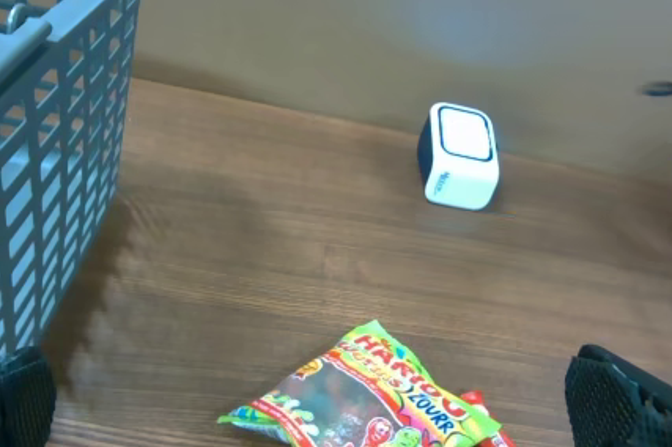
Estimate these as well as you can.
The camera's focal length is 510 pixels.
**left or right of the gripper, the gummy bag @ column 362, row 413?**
right

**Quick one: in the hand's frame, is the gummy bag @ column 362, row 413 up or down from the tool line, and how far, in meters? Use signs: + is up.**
-0.227

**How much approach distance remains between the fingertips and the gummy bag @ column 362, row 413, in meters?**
0.185

